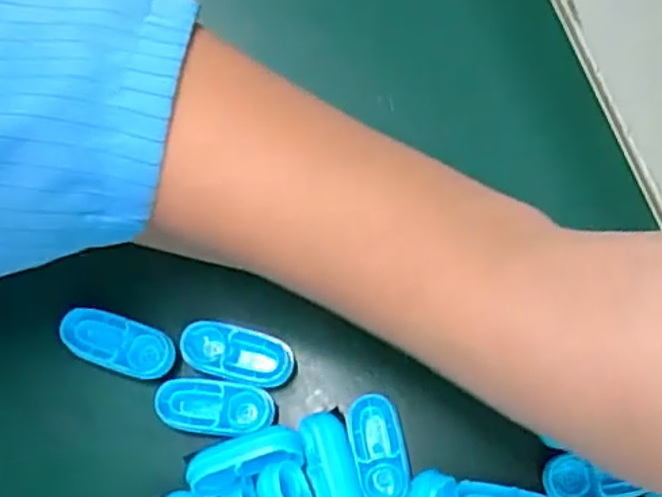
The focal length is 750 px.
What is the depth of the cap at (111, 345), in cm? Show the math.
Edges: (59, 323), (174, 366)
Actual size: about 3.8 cm
Apparent size = sqrt((174 - 59)^2 + (366 - 323)^2) = 123 px
Distance = focal length * actual size / apparent size = 750 * 3.8 / 123 = 23.2 cm
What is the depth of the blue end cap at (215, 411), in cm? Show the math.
Edges: (154, 400), (276, 417)
Actual size: about 3.7 cm
Apparent size = sqrt((276 - 154)^2 + (417 - 400)^2) = 123 px
Distance = focal length * actual size / apparent size = 750 * 3.7 / 123 = 22.6 cm
